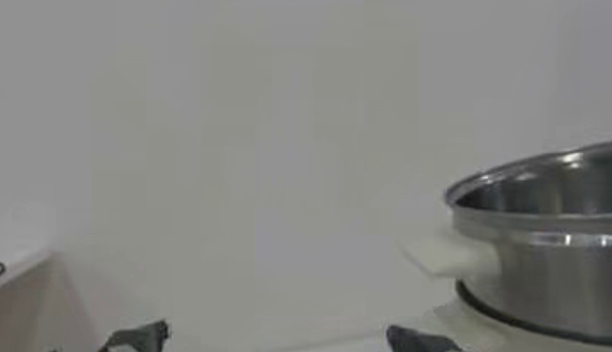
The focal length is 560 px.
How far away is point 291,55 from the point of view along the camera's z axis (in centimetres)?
70.3

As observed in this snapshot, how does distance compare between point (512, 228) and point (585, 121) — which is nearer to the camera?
point (512, 228)

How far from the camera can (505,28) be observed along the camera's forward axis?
0.70 m

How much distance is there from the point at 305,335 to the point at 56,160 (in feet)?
1.31

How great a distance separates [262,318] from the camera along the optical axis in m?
0.73

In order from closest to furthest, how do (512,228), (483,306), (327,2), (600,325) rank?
(600,325) < (512,228) < (483,306) < (327,2)

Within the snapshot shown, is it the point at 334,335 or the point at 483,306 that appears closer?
the point at 483,306

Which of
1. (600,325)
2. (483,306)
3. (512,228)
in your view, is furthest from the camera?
(483,306)

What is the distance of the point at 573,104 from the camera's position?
0.71m

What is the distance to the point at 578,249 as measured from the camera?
303 millimetres

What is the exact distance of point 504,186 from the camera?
49.3 cm

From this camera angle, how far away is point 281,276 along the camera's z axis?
72.9cm

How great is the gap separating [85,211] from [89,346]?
7.36 inches

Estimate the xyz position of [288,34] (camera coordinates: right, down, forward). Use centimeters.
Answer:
(-2.4, -17.4, 70.1)

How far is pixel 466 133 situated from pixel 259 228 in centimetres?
28.5

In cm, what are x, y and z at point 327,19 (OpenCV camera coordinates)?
(2.4, -19.1, 69.9)

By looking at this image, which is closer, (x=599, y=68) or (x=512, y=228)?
(x=512, y=228)

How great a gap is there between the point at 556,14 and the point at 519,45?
55 millimetres

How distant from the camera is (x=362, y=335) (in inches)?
28.90

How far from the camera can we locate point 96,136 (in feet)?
2.33

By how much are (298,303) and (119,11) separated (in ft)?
1.44

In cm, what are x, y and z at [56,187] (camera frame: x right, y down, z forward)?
(-33.0, 1.6, 71.4)

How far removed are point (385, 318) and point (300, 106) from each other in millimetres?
296
